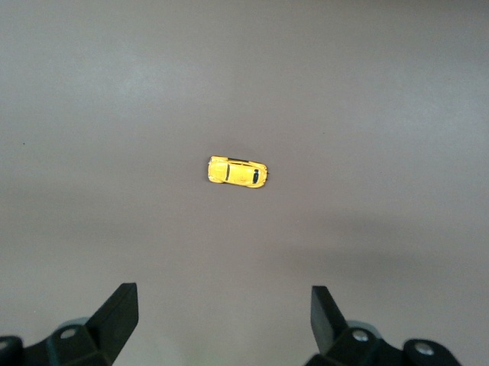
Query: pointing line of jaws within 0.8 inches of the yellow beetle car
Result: no
